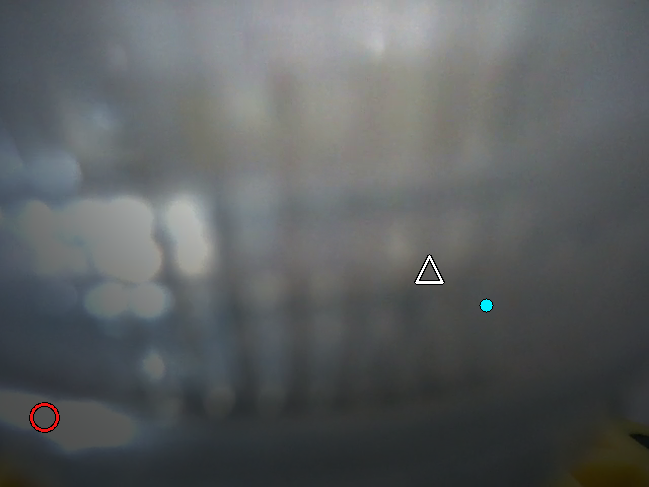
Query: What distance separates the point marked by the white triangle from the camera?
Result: approximately 14.8 cm
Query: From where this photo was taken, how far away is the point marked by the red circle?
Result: approximately 13.2 cm
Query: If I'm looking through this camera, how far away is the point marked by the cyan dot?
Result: approximately 15.0 cm
